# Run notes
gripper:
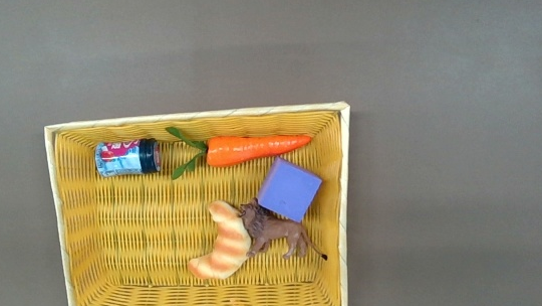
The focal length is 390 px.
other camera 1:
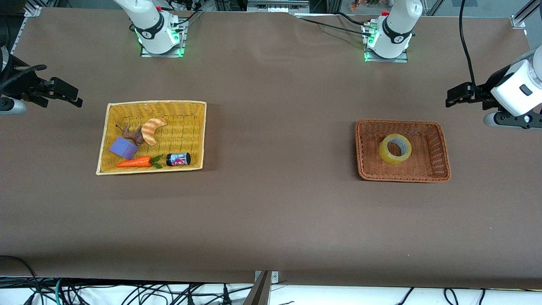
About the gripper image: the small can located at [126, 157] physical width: 4.1 centimetres
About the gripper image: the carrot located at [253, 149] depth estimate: 52.1 centimetres
